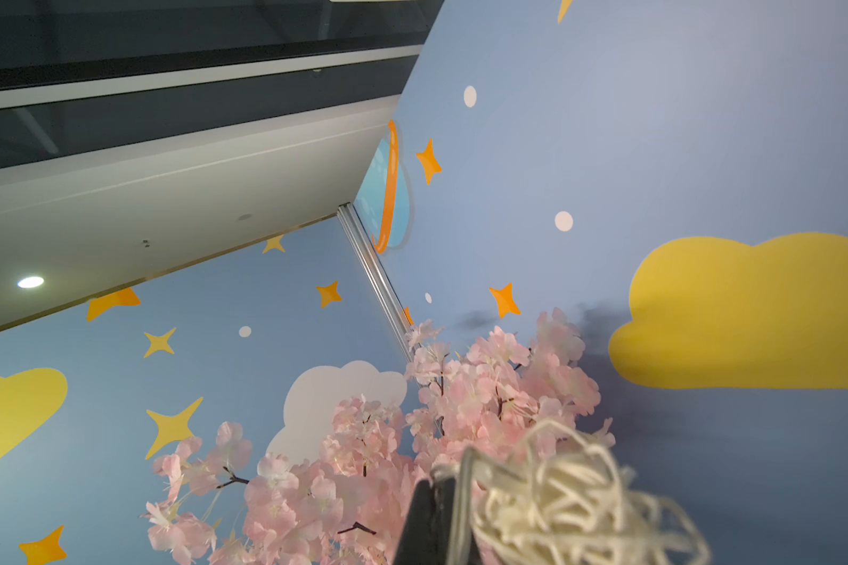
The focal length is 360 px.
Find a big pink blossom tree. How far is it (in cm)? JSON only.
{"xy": [328, 509], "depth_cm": 30.2}
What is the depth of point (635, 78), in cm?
28.3
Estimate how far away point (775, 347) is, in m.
0.27
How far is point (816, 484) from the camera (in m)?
0.28
